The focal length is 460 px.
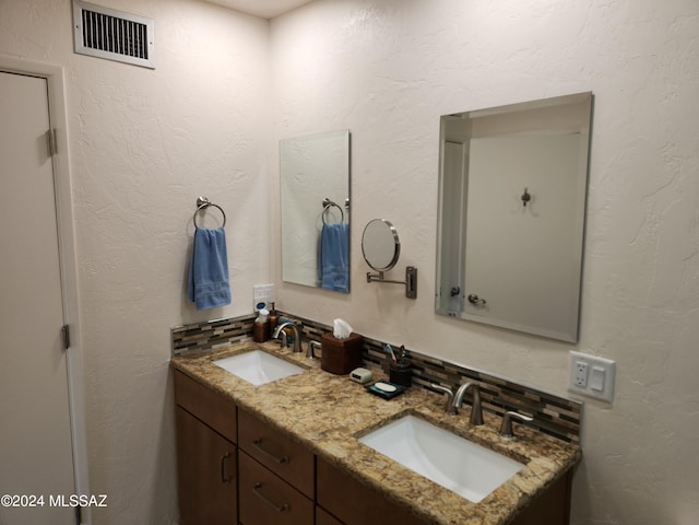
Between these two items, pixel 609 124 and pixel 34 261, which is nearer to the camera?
pixel 609 124

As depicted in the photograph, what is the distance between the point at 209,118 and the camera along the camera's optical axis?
2.14 metres

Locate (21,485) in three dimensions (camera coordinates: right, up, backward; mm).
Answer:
(-1277, -865, -1804)

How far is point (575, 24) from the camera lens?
51.5 inches

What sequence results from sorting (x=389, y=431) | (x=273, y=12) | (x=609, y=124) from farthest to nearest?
(x=273, y=12), (x=389, y=431), (x=609, y=124)

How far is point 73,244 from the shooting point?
5.95 ft

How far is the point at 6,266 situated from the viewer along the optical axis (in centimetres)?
168

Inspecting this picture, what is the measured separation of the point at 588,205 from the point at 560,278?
0.74 feet

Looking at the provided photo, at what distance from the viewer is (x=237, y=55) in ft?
7.24

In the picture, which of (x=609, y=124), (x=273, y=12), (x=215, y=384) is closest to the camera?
(x=609, y=124)

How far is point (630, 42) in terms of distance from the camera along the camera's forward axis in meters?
1.21

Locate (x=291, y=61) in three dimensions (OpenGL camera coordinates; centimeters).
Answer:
(-28, 96, -221)

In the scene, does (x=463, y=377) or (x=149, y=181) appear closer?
(x=463, y=377)

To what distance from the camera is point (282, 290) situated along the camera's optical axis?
241 cm

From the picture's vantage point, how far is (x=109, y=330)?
1.95m

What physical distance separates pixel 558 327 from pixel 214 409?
1.33 metres

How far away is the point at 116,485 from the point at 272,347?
89cm

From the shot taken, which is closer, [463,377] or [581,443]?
[581,443]

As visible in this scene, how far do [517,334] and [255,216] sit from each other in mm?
1409

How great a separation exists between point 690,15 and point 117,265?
2068 mm

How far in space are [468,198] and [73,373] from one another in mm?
1686

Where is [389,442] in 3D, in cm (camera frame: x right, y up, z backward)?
(13, -59, -153)

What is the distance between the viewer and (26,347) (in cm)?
176
